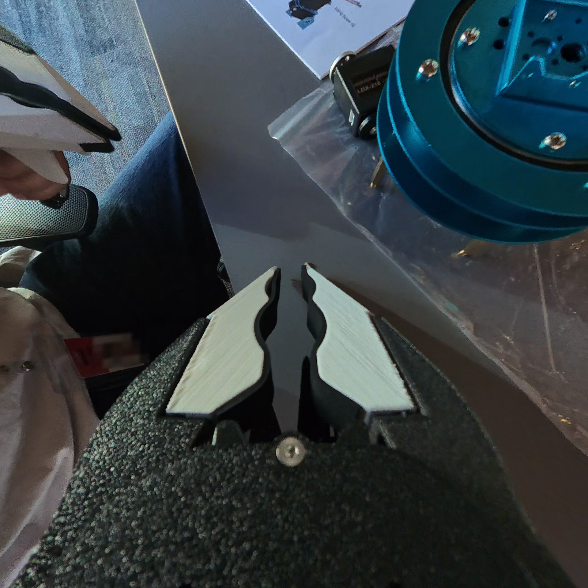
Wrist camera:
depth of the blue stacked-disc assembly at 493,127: 9 centimeters
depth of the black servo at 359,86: 15 centimeters
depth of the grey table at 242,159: 18 centimeters
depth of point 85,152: 15 centimeters
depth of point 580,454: 14 centimeters
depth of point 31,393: 21 centimeters
